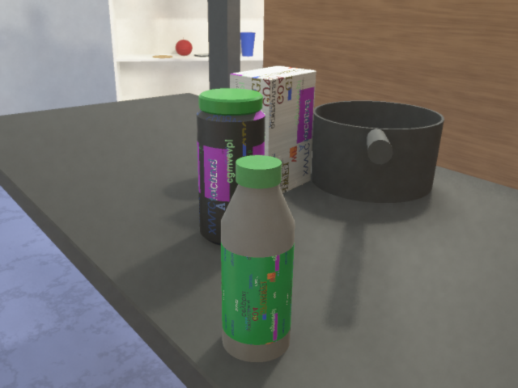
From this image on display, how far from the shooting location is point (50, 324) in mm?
1549

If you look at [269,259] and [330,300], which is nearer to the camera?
[269,259]

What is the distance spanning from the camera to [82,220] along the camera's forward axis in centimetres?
59.4

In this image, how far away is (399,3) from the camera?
42.12 inches

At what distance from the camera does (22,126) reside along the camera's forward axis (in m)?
0.982

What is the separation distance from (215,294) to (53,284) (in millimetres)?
1468

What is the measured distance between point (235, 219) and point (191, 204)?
0.308 metres

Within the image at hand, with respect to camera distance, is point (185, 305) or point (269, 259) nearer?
point (269, 259)

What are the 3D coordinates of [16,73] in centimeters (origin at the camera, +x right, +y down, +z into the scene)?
(-160.4, -80.1, 347.2)

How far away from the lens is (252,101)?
0.490 metres

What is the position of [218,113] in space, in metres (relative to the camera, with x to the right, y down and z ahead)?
(-0.037, -0.075, 0.487)

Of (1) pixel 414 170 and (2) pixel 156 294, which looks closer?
(2) pixel 156 294

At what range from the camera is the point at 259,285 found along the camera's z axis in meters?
0.350

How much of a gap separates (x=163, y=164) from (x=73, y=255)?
0.265 metres

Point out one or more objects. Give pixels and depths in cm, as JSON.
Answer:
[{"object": "jar", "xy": [220, 147], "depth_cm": 49.5}]

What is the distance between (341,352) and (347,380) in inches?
1.17

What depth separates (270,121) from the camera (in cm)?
62.1

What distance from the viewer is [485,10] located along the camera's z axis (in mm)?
935
